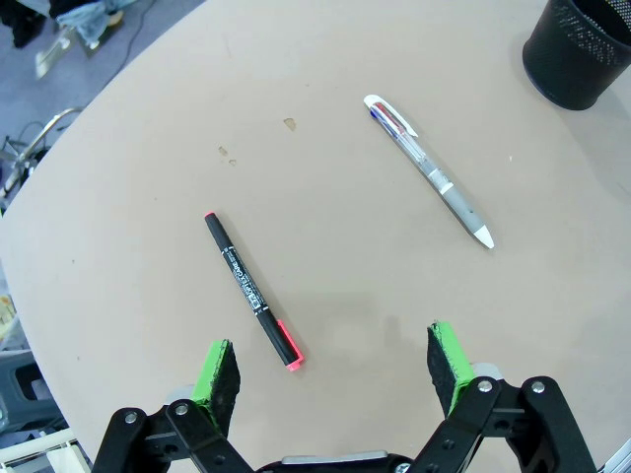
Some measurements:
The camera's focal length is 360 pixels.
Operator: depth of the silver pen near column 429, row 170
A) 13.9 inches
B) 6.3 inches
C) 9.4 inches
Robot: C
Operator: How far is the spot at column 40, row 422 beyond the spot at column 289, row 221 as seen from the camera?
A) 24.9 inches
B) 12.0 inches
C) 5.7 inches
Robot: A
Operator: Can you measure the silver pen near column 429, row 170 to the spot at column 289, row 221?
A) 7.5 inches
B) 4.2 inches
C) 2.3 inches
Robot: B
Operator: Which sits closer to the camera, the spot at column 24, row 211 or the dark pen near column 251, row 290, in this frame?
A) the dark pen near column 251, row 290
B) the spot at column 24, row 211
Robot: A
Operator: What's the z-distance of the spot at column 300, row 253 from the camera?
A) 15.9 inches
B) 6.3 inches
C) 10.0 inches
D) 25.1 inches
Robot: C
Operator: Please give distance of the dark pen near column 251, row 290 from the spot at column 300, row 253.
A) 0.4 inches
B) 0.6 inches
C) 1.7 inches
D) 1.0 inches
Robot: C
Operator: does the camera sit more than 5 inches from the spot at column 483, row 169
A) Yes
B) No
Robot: A
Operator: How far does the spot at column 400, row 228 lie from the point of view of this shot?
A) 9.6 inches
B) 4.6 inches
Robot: A
